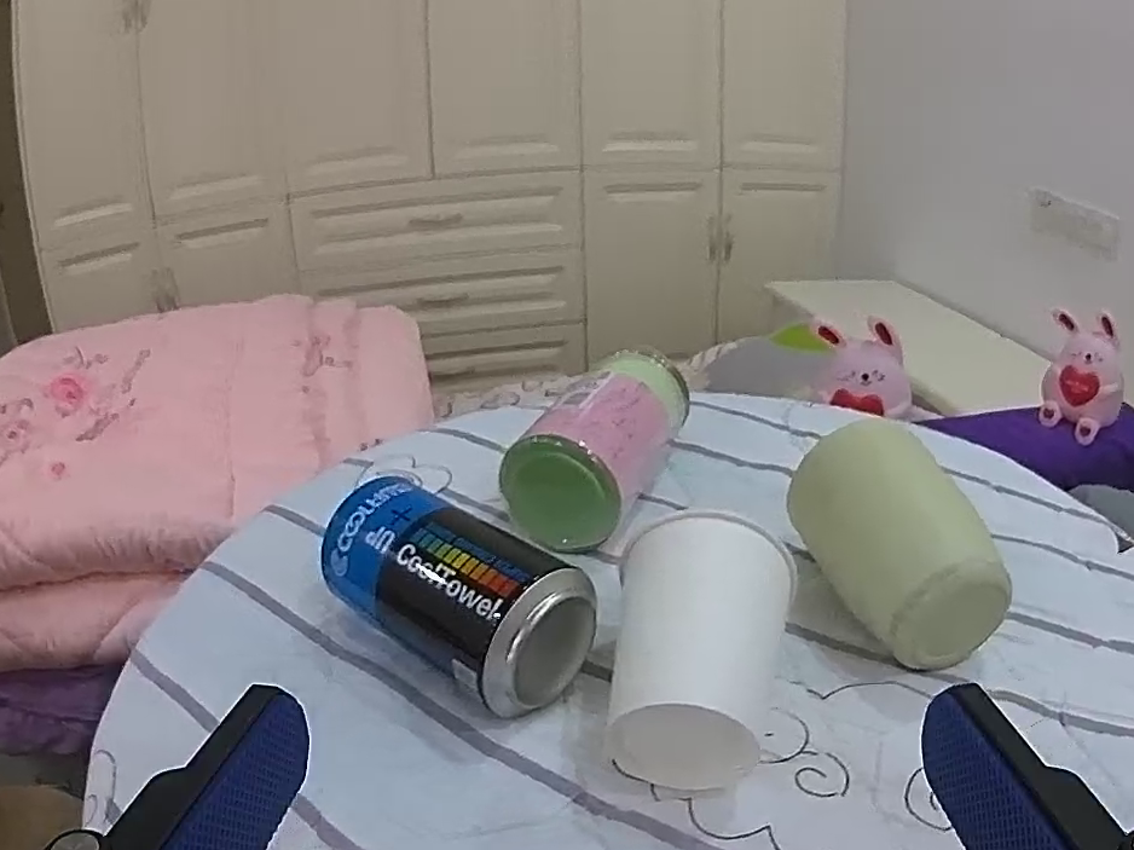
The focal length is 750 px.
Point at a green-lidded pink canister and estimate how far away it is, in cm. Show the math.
Location: (589, 458)
Opposite edges: (554, 404), (642, 492)
Span in pixels = sqrt((642 - 554)^2 + (492 - 404)^2) = 124 px
Actual span ≈ 6.3 cm
Distance from the camera = focal length * actual span / span in pixels = 750 * 6.3 / 124 = 38.1 cm
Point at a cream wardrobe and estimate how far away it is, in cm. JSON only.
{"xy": [447, 0], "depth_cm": 156.6}
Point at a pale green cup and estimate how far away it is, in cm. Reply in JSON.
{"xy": [898, 539], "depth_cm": 29.0}
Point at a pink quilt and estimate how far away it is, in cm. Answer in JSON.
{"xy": [24, 528], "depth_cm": 65.1}
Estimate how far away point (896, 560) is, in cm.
28.5
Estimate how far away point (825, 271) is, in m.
2.142
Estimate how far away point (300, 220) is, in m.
1.746
